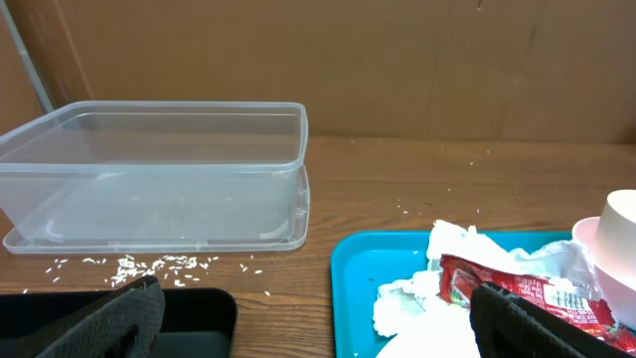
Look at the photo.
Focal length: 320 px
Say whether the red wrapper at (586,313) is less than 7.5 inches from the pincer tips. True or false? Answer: false
